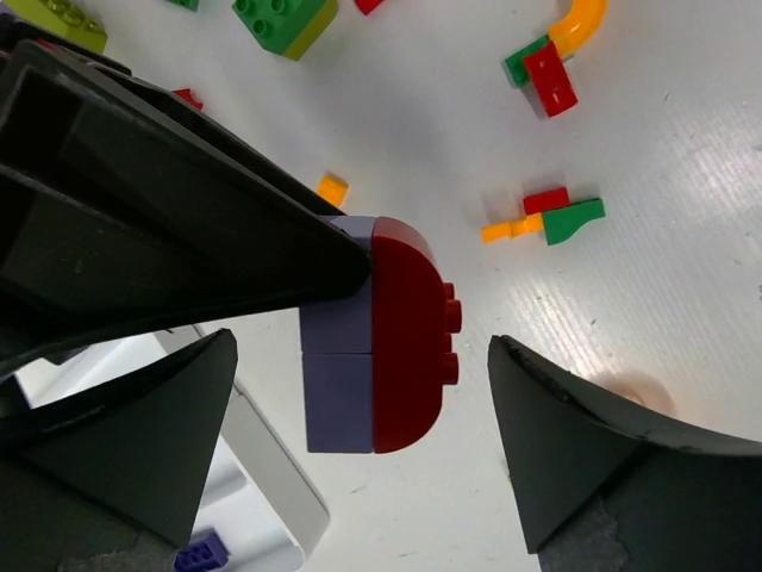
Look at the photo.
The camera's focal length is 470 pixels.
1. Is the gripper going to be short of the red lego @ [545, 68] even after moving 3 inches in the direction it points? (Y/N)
Y.
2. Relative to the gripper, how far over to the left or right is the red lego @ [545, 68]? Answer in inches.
Around 3.4 inches to the right.
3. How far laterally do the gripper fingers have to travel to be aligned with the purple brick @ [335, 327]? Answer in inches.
About 0.2 inches to the left.
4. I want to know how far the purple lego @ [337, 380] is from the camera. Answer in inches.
I'd estimate 5.0 inches.
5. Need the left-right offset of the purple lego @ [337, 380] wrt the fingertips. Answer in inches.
Roughly 0.2 inches to the left.
